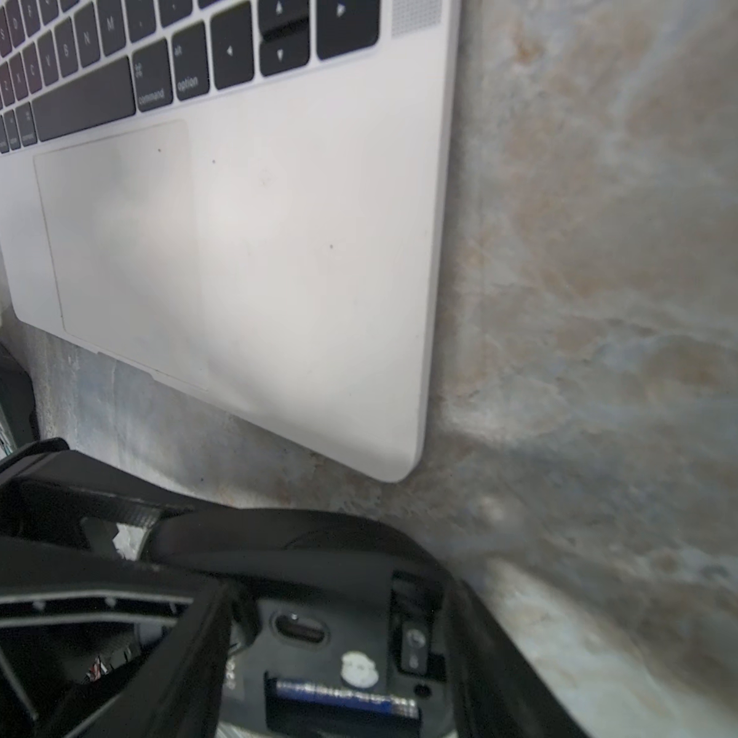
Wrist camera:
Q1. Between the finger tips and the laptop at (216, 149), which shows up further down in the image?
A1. The finger tips.

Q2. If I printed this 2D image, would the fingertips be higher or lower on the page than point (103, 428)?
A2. Lower.

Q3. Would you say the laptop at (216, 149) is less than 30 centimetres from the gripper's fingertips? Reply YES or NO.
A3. YES.

